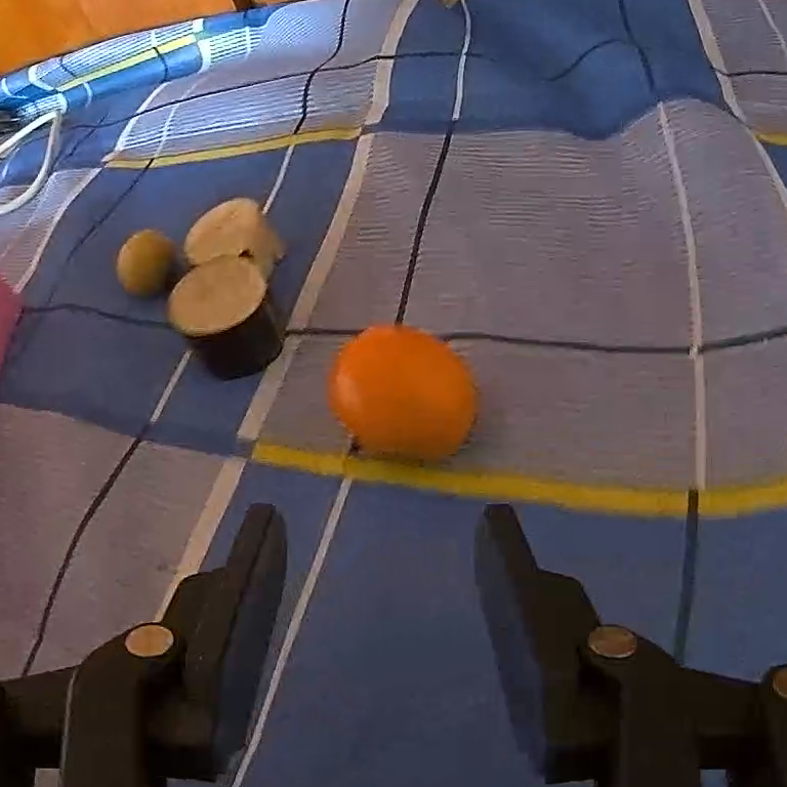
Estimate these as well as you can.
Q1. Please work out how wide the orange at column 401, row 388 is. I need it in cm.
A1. 3.9 centimeters.

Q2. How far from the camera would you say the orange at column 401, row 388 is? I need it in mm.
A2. 157 millimeters.

